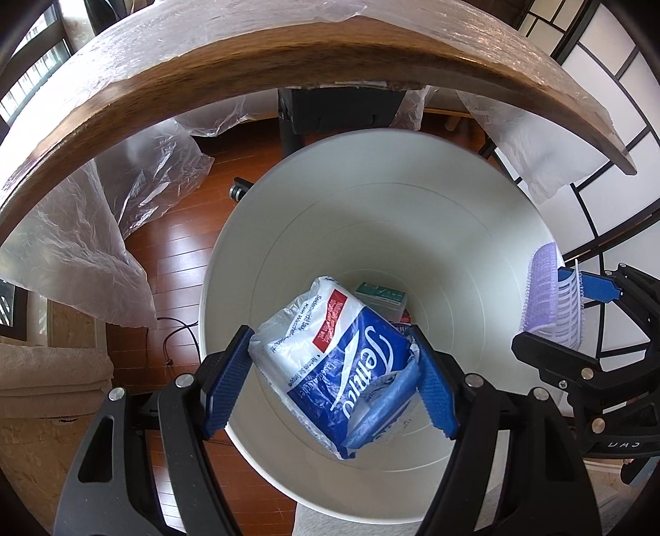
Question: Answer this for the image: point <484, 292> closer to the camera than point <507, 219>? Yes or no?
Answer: No.

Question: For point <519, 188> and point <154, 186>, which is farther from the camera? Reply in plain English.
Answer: Between point <519, 188> and point <154, 186>, the more distant from the lens is point <154, 186>.

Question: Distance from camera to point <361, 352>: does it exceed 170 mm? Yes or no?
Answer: No.

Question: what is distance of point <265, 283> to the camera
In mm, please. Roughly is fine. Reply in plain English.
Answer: The depth of point <265, 283> is 187 mm.

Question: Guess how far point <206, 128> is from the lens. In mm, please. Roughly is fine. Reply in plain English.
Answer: Relative to the camera, point <206, 128> sits at a depth of 475 mm.

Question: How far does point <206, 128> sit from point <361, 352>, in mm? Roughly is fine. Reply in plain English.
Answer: A straight line from point <361, 352> to point <206, 128> would be 603 mm long.

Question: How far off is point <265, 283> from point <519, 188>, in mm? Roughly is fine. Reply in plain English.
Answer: As the crow flies, point <519, 188> to point <265, 283> is 224 mm.

